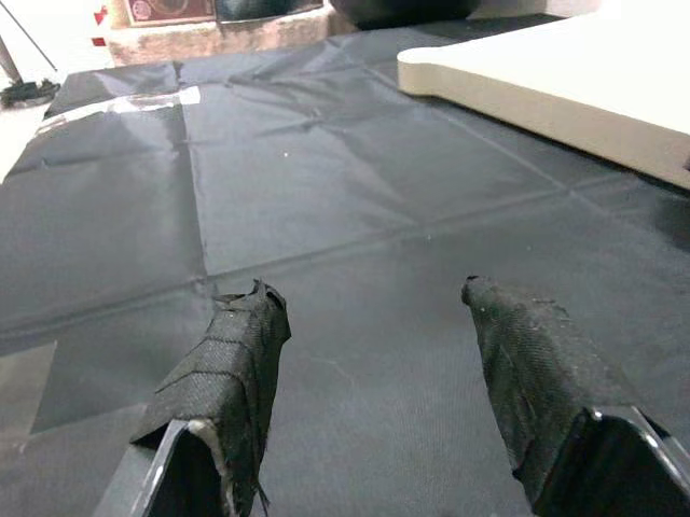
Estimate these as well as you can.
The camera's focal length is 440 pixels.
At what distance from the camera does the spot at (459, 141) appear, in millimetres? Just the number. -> 357
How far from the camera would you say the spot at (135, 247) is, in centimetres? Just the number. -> 25.6
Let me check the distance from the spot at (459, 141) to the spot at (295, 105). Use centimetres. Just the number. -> 18.3
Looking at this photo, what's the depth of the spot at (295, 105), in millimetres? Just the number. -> 449
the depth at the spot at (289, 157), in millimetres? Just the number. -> 345
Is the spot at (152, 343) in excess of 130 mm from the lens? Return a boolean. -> true
